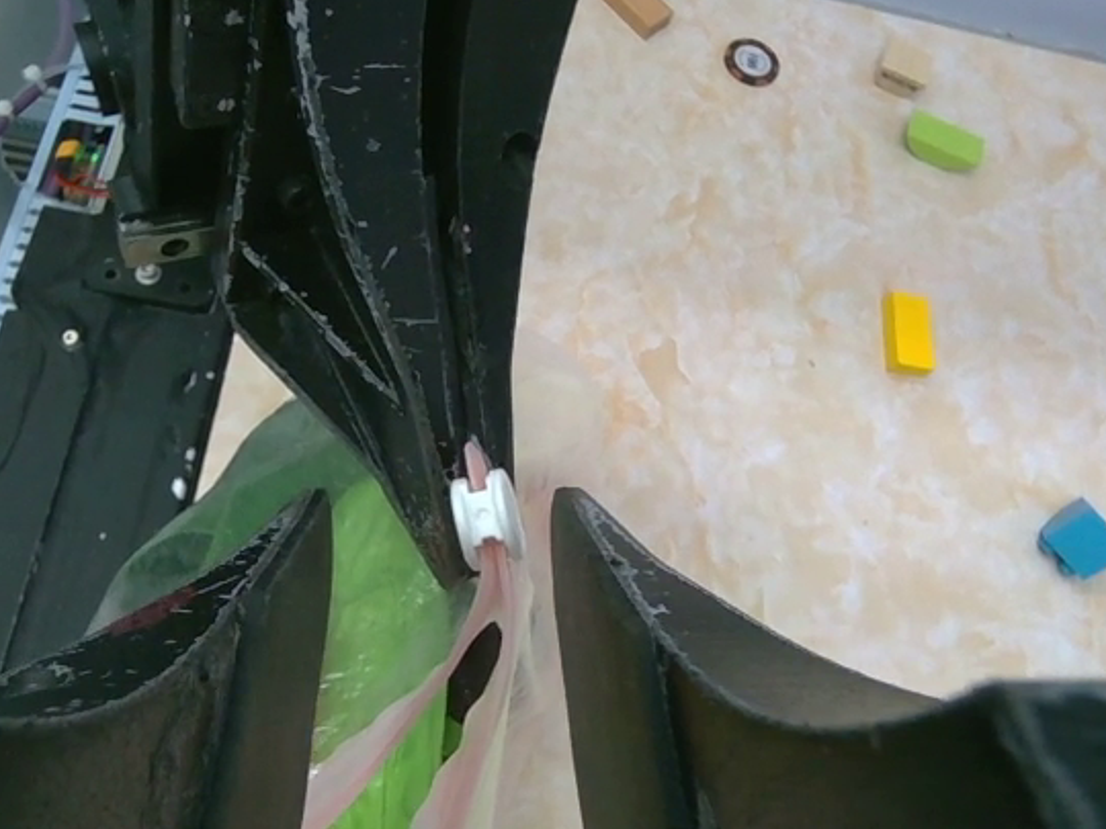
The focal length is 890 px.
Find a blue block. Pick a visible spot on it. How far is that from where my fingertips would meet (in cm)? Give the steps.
Where the fingertips would meet: pixel (441, 511), depth ≈ 14.9 cm
Blue block: pixel (1076, 537), depth ≈ 50.2 cm
Forward = object depth − fingertip depth = 50.2 − 14.9 = 35.3 cm
Right of the fingertips ≈ 35.4 cm
Down from the fingertips ≈ 6.5 cm
Distance = √(forward² + right² + down²) = √(35.3² + 35.4² + 6.5²) = 50.4 cm
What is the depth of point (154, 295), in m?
0.477
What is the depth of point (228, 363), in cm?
48.0
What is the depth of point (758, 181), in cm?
58.1
